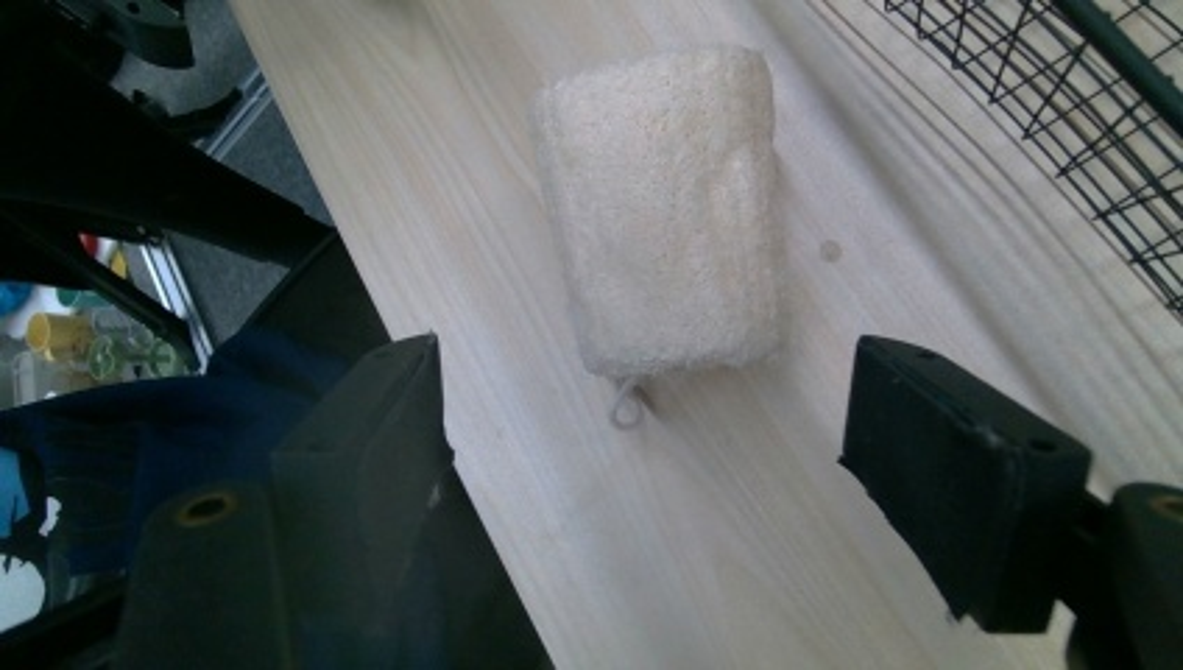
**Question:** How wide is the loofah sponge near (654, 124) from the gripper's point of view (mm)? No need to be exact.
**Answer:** About 51 mm.

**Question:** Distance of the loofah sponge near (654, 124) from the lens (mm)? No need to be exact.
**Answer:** About 140 mm.

